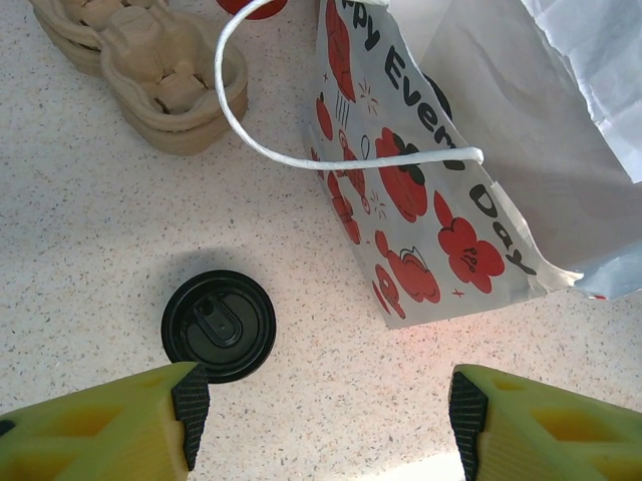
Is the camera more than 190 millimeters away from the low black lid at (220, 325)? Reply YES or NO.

YES

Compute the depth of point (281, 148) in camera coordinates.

421 millimeters

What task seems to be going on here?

Possibly packing items into a paper bag, or unpacking it.

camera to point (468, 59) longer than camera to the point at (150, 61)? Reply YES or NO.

NO

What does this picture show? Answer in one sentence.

A gripper with yellow-green fingers is above a speckled white surface that holds a round black lid, a brown molded cup carrier and a white paper bag with red drawings.

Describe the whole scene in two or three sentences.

A speckled, light-colored surface is seen from above, with a round black lid lying on it and a brown molded-pulp carrier at the upper left. On the right is an open white paper bag with a white handle, red fruit and flower drawings and black lettering. The two yellow-green fingers of a gripper reach in from the bottom corners.

